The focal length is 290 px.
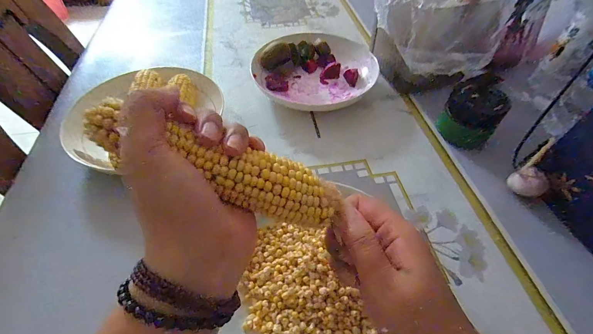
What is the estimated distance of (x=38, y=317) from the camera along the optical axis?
31.0cm

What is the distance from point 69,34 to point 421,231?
2.441 ft

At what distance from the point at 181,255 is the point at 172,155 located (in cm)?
5.4

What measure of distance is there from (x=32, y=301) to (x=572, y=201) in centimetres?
60.0

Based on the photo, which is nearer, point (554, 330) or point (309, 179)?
point (309, 179)

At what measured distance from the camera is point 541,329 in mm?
268

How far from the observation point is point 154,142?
0.503 feet

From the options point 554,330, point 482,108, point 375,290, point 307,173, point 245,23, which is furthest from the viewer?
point 245,23

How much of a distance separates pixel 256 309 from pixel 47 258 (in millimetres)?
268

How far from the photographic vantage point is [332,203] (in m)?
0.203

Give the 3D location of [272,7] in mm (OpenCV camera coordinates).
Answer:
(-58, -380, 686)

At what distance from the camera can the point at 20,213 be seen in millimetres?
334

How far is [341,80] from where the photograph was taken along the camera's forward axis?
49.8cm

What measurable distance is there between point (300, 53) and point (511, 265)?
1.402ft

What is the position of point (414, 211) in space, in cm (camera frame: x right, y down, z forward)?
(14.2, 5.4, 34.8)

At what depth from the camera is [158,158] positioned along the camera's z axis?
0.501 ft

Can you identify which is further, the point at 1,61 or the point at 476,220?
the point at 1,61

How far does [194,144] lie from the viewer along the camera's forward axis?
173mm

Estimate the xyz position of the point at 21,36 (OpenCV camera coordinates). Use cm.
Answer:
(-44.9, -21.3, 47.1)

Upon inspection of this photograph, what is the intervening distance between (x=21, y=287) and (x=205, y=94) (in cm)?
31.8

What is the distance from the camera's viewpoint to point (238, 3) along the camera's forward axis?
2.323 ft

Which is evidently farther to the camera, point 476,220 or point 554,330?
point 476,220

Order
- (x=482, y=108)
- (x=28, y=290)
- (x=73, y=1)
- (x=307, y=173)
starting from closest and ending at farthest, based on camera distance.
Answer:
(x=307, y=173)
(x=28, y=290)
(x=482, y=108)
(x=73, y=1)
